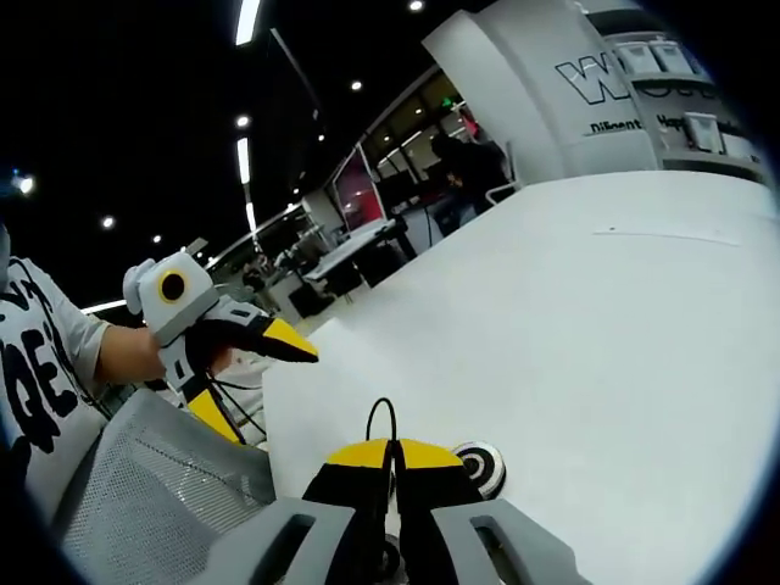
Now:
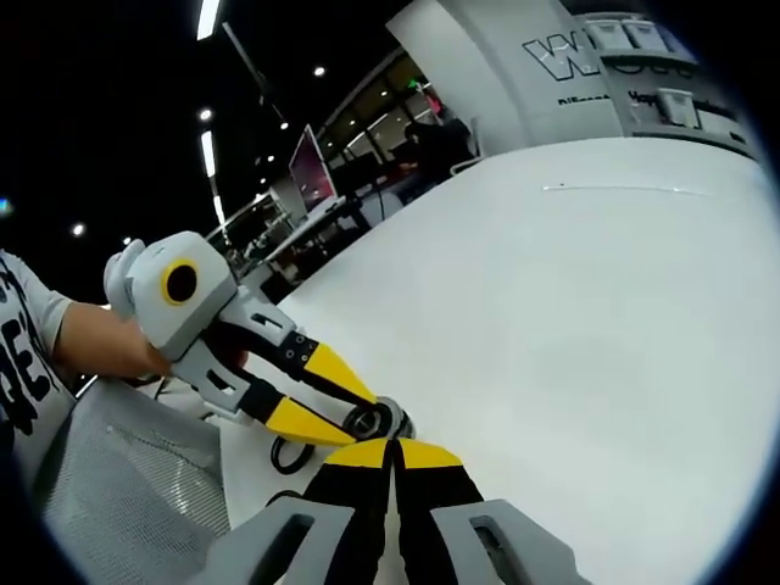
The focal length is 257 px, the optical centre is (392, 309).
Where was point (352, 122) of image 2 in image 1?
[387, 138]
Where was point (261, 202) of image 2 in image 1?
[293, 213]
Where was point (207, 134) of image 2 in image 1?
[243, 141]
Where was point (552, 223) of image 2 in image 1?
[607, 272]
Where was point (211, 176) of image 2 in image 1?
[245, 182]
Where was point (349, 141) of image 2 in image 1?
[382, 157]
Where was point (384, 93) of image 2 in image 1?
[419, 110]
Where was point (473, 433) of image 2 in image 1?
[553, 474]
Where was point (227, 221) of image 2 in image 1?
[258, 228]
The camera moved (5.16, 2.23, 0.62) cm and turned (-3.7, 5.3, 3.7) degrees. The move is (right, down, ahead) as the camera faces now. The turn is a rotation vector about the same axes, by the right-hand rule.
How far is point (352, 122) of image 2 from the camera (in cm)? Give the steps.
In image 1: (387, 138)
Lens distortion: too large to triangulate
Depth ≈ 327.2 cm
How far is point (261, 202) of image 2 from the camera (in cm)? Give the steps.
In image 1: (293, 213)
Lens distortion: too large to triangulate
Depth ≈ 429.5 cm
